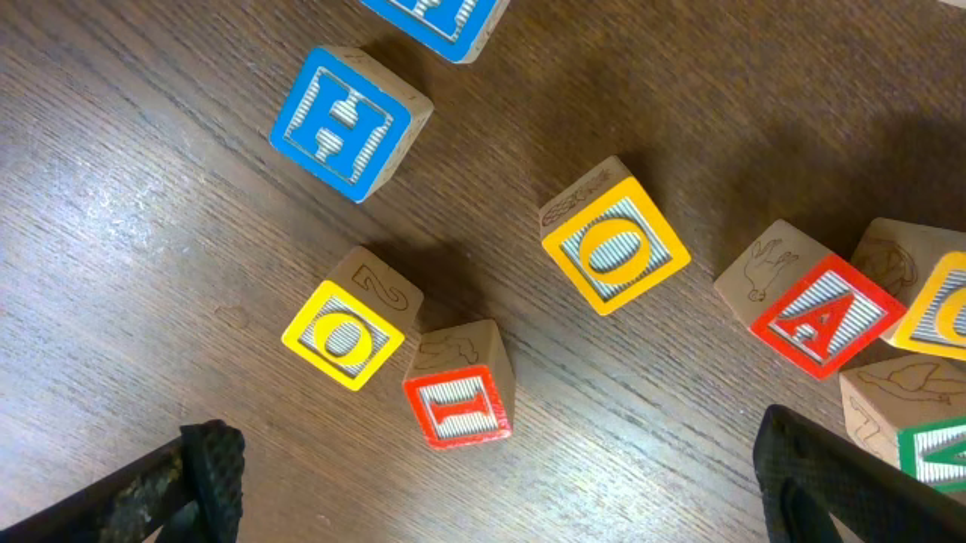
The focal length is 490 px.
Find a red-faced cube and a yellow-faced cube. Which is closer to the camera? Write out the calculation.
Red-faced cube: at (461, 382), depth ≈ 15.6 cm
Yellow-faced cube: at (612, 243), depth ≈ 13.3 cm
Comparison: 13.3 < 15.6
Closer: yellow-faced cube
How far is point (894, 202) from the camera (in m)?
0.15
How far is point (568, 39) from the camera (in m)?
0.14
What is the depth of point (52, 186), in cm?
17.5
